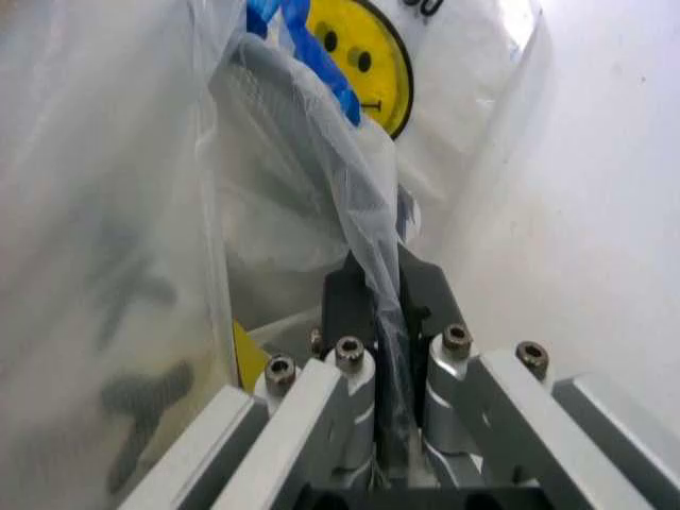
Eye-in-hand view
Please identify which of the point at column 589, row 351 and the point at column 346, row 278 is nearest the camera. Answer: The point at column 346, row 278 is the nearer one.
What is the depth value of the point at column 513, row 275? Answer: 14.7 in or so.
Let me know the depth of the point at column 599, row 174. Answer: 12.2 in.
How far are the point at column 346, row 278 and the point at column 588, row 61 from each other? Answer: Roughly 12.3 in.
Could you estimate how far the point at column 588, row 61 is from the camera? Answer: It's roughly 11.6 in from the lens.
Give the depth of the point at column 638, row 224 relative to the camera. Answer: The point at column 638, row 224 sits about 12.0 in away.
